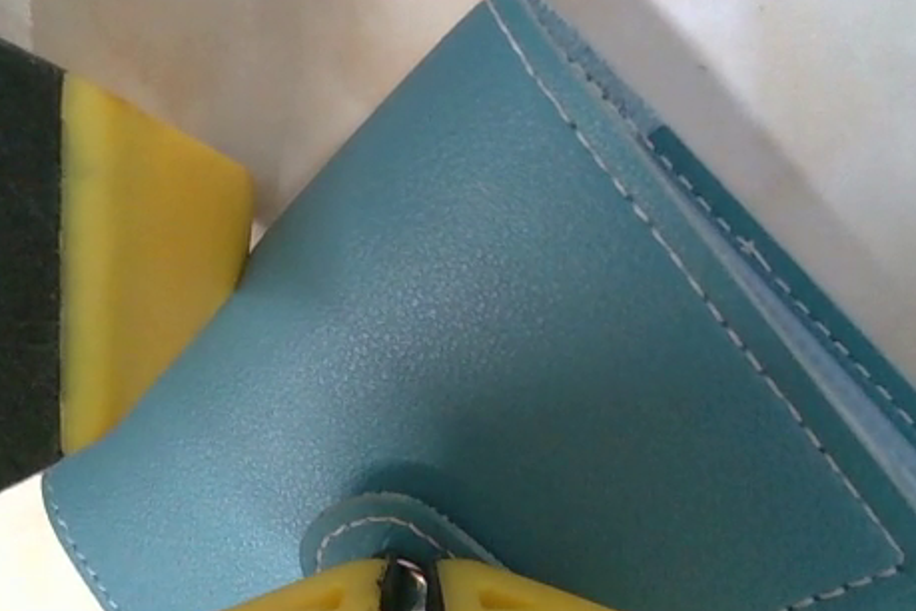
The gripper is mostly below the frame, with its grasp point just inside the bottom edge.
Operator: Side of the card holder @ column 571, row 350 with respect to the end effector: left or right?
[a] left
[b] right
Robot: [b] right
